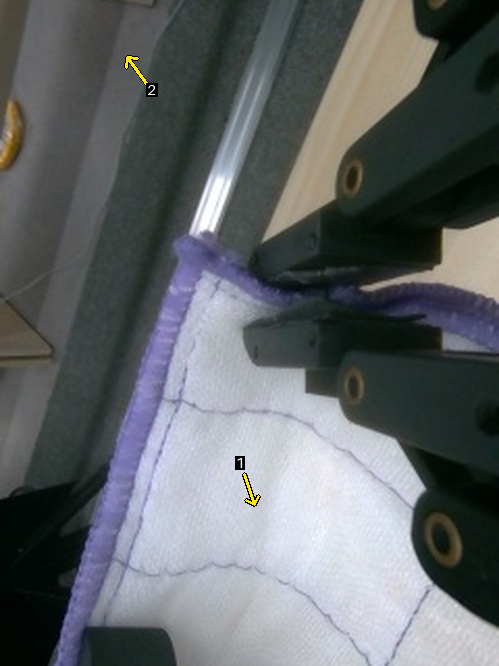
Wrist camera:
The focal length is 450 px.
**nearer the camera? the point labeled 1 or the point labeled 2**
point labeled 1

